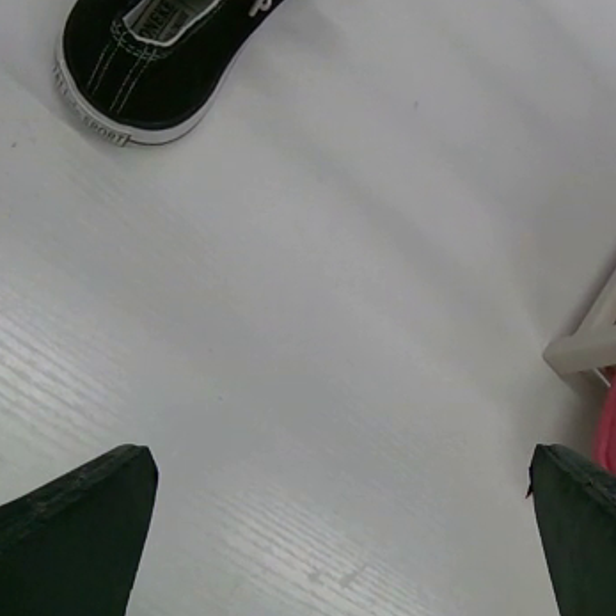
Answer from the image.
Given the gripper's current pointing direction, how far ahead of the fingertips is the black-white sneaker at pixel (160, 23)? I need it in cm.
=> 17.9
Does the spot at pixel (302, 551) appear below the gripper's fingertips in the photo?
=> yes
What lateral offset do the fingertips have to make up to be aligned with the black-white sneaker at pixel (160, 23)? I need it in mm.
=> left: 70
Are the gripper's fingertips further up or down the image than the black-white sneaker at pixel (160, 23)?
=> down
